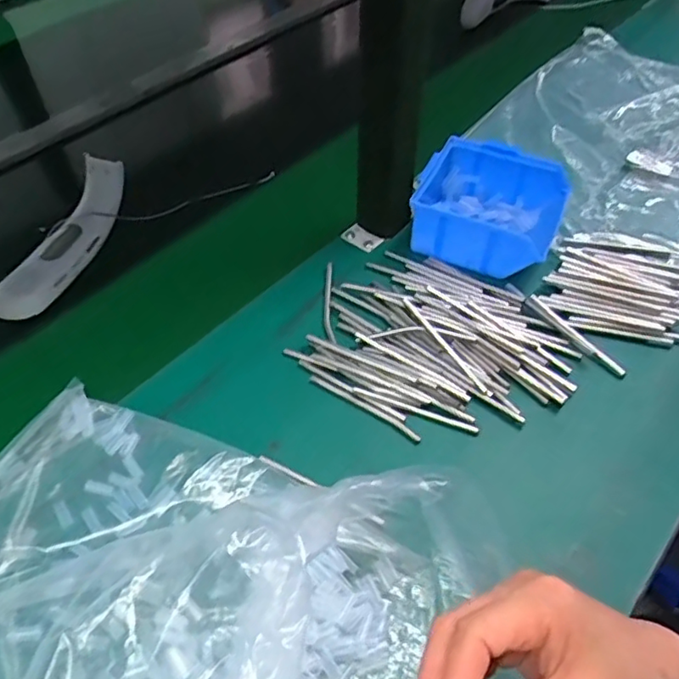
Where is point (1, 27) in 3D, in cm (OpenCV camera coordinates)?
(-61.1, -56.4, 106.9)

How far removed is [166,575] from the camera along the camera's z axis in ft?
1.315

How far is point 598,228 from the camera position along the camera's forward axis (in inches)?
24.69

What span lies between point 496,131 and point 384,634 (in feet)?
2.102

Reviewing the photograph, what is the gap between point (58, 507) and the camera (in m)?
0.431

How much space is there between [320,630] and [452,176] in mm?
470

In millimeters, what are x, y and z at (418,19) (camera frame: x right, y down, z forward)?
(63, -256, 474)

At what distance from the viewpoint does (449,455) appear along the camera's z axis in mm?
464

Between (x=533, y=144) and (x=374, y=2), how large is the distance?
36.8 centimetres

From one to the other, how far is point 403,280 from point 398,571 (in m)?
0.279

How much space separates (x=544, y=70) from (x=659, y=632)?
2.520ft

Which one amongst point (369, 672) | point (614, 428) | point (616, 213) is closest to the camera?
point (369, 672)

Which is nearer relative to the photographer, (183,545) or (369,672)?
(369,672)

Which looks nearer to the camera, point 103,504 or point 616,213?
point 103,504

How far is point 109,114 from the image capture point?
2.634 feet

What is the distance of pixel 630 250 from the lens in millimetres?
603

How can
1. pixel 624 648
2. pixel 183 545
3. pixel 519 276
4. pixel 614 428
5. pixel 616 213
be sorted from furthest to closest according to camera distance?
pixel 616 213 → pixel 519 276 → pixel 614 428 → pixel 183 545 → pixel 624 648

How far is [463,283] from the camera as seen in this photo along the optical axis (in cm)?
57.2

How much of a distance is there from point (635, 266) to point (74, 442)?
0.538 meters

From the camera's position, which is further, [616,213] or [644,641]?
[616,213]

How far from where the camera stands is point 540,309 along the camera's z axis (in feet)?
1.804

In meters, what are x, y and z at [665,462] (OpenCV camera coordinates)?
(0.253, 0.096, 0.459)

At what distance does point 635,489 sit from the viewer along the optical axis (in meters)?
0.444
